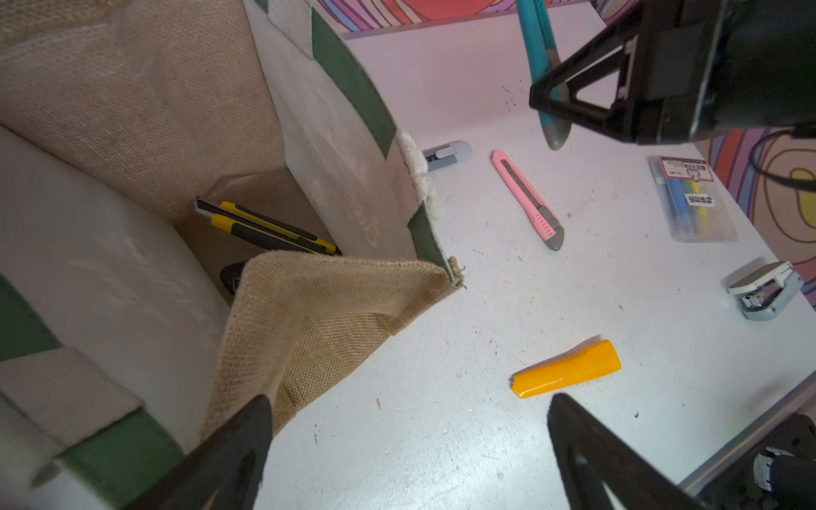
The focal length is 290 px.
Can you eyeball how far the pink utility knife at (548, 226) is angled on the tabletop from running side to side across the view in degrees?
62

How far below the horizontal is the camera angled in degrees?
70

